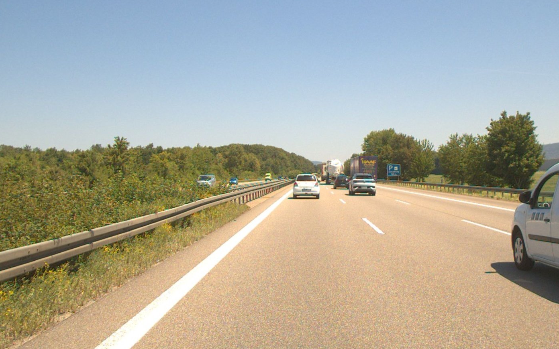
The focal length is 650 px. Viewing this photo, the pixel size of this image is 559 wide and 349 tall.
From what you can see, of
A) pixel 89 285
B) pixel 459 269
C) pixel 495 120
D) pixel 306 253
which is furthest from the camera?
pixel 495 120

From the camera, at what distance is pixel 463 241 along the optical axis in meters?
15.1

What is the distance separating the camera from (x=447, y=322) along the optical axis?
21.9ft

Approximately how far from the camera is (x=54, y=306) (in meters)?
7.15

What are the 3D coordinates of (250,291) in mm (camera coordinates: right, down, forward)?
(-376, 1463, 8573)

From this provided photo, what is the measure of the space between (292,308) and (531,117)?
2245 inches

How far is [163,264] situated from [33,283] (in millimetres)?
3753

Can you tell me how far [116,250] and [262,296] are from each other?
3025mm

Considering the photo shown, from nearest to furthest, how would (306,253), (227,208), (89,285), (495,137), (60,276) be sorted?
(60,276)
(89,285)
(306,253)
(227,208)
(495,137)

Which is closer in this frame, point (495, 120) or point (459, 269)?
point (459, 269)

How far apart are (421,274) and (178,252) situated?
4.93 m

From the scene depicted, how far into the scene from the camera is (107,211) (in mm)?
11470

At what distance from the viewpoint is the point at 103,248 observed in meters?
10.0

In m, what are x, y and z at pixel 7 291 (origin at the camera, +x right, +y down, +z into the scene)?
(-2.81, 1.15, 6.97)

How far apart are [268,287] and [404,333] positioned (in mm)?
2974

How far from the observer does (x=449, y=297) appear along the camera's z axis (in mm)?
8037

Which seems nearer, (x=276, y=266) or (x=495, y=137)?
(x=276, y=266)

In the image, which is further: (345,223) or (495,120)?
(495,120)

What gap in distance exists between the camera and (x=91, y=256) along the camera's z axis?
9647 millimetres

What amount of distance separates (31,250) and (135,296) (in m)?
1.45

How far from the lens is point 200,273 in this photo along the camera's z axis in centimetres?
1009

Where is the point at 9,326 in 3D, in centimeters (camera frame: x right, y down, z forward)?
(-252, 136, 627)

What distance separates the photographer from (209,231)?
16.9m
